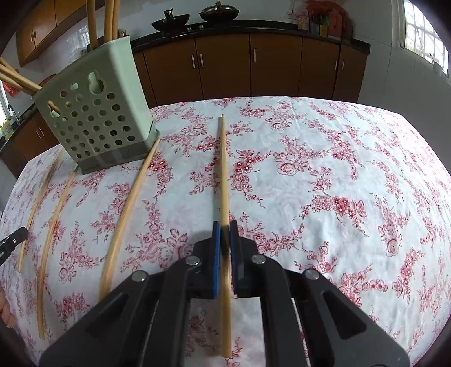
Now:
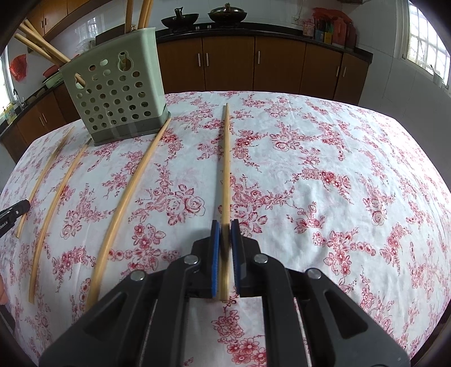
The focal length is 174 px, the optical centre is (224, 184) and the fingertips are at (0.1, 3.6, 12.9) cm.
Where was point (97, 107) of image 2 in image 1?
[77, 135]
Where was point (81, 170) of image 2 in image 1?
[70, 204]
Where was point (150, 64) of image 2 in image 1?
[125, 82]
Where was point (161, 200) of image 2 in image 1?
[152, 249]
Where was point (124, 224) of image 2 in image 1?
[117, 274]
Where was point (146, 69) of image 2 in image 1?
[121, 89]
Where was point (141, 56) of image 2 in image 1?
[113, 74]
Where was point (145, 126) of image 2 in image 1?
[131, 152]
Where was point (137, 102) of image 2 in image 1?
[118, 126]
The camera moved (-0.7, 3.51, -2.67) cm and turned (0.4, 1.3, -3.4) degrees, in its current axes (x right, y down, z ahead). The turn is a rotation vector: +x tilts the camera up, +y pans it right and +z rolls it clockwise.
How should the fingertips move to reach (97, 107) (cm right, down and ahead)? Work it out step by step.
Same point in image 1: (77, 135)
Lens distortion: too large to triangulate
Depth ≈ 17.2 cm
Right of the camera ≈ -17.3 cm
Down from the camera ≈ -10.5 cm
From the fingertips = (right, down, depth) - fingertips = (-17.3, -10.5, 17.2) - (0.1, 3.6, 12.9) = (-17.4, -14.1, 4.3) cm
Would closing now pinch that exact spot? no
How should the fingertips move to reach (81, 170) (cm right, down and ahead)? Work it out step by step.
Same point in image 1: (70, 204)
Lens distortion: too large to triangulate
Depth ≈ 18.2 cm
Right of the camera ≈ -20.3 cm
Down from the camera ≈ -1.9 cm
From the fingertips = (right, down, depth) - fingertips = (-20.3, -1.9, 18.2) - (0.1, 3.6, 12.9) = (-20.4, -5.5, 5.3) cm
Would closing now pinch that exact spot? no
